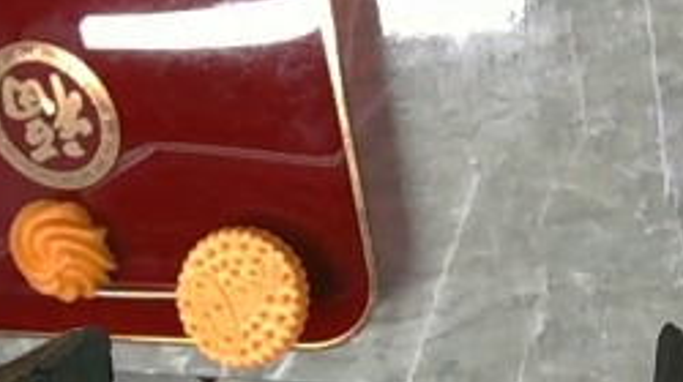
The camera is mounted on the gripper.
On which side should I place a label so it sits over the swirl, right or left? Left.
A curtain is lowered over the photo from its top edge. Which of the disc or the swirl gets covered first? The disc.
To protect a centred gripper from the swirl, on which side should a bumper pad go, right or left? Left.
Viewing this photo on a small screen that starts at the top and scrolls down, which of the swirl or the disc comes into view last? The swirl.
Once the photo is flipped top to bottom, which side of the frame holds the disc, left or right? Left.
